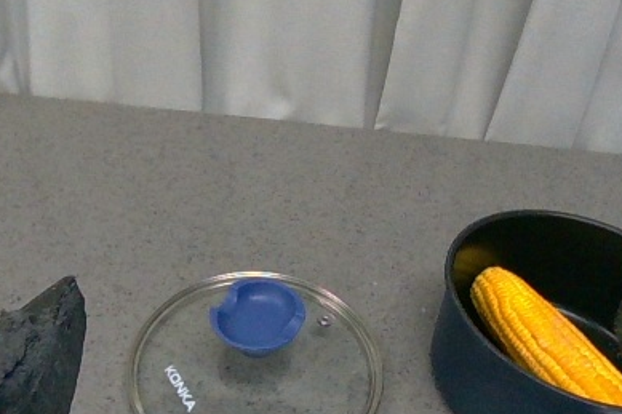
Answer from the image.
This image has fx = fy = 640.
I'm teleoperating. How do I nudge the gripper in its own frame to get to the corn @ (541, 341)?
Right by 144 mm; down by 208 mm; forward by 207 mm
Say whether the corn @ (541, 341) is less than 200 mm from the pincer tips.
No
